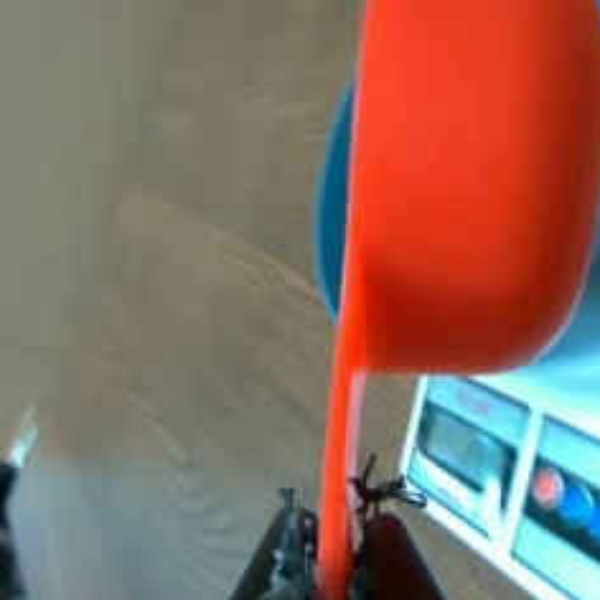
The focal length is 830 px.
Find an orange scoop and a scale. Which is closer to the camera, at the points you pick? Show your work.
Orange scoop: pixel (481, 80), depth ≈ 9.2 cm
Scale: pixel (578, 458), depth ≈ 29.0 cm
Depths: 9.2 < 29.0
Answer: orange scoop
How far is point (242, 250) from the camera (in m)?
0.641
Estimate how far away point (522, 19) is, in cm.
9.4
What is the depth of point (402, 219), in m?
0.091
